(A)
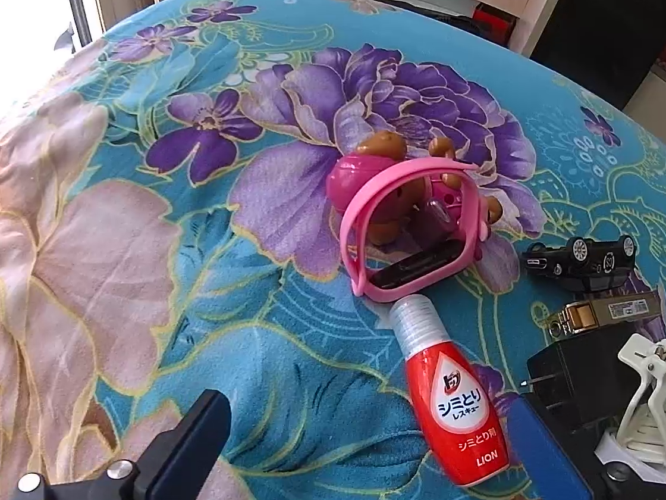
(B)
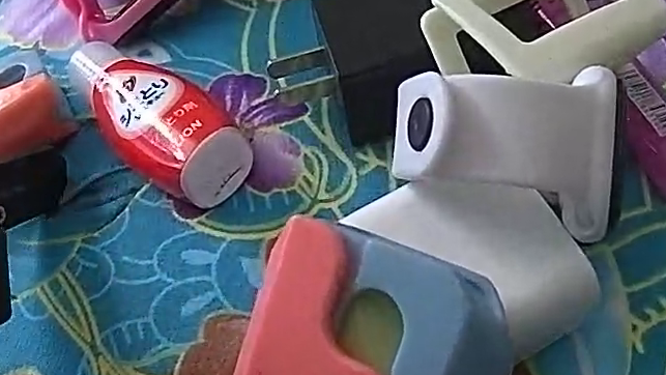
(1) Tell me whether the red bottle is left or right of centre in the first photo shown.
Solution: right
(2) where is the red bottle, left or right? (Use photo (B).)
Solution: left
